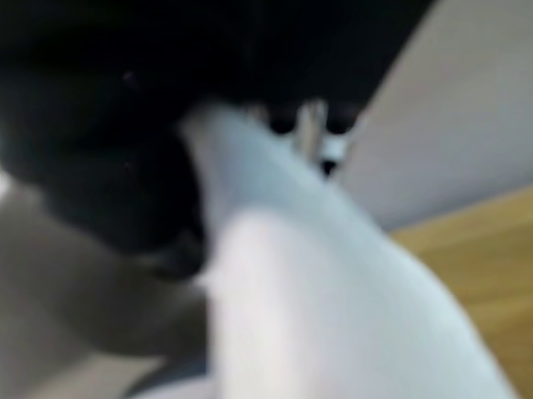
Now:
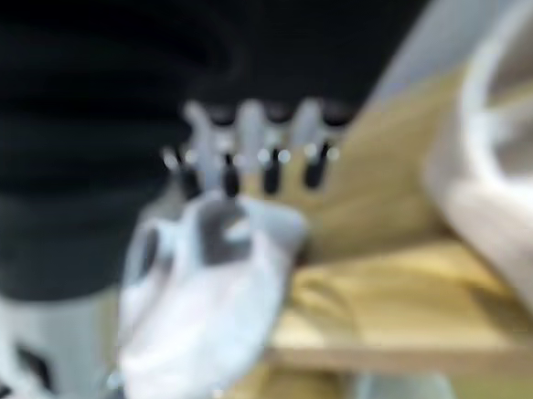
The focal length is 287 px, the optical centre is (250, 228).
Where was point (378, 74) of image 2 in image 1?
on the gripper
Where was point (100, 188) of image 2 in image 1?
on the gripper
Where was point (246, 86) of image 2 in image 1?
on the gripper
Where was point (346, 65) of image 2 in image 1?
on the gripper
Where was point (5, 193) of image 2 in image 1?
on the gripper
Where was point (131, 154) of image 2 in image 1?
on the gripper
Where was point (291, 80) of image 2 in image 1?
on the gripper
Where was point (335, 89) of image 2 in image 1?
on the gripper
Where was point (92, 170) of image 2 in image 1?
on the gripper
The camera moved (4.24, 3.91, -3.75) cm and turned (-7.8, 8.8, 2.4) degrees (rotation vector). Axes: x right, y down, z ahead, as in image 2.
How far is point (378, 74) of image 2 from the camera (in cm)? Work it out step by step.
Same point in image 1: it moves with the camera, so can't triangulate
Estimated depth ~ 7.2 cm
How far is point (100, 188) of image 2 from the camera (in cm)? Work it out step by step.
Same point in image 1: it moves with the camera, so can't triangulate
Estimated depth ~ 6.4 cm
